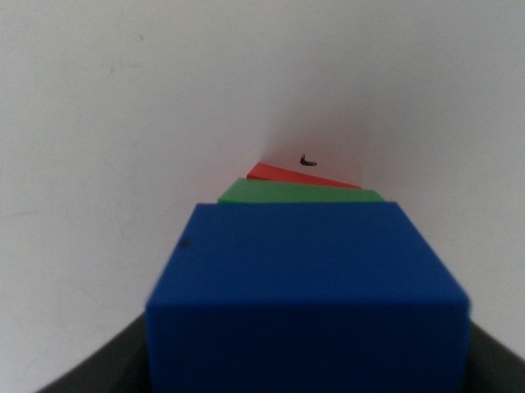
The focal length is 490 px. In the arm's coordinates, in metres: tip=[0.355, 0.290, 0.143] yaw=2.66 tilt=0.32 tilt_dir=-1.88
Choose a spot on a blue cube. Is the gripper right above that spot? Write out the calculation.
Blue cube: pixel (303, 285)
Going straight down, the gripper lands at: (297, 261)
Gap right in the picture ≈ 0.002 m
Gap up in the picture ≈ 0.020 m (measured in the arm's xy plane; from this camera angle, the point appears below the landing spot)
Picture right, in the arm's axes = (cos(yaw), sin(yaw)) = (cos(2.66), sin(2.66)) = (-0.886, 0.463)
Picture up, in the arm's axes = (-sin(yaw), cos(yaw)) = (-0.463, -0.886)
Move = gap right × picture right + gap up × picture up = 0.002 × (-0.886, 0.463) + 0.020 × (-0.463, -0.886) = (-0.011, -0.017) m
New position = tip + move = (0.355, 0.290) + (-0.011, -0.017) = (0.344, 0.273) m
Distance to move = √((-0.011)² + (-0.017)²) = 0.02025 m
Lined up (within 0.02 m)? 0.02025 ≥ 0.02, so no
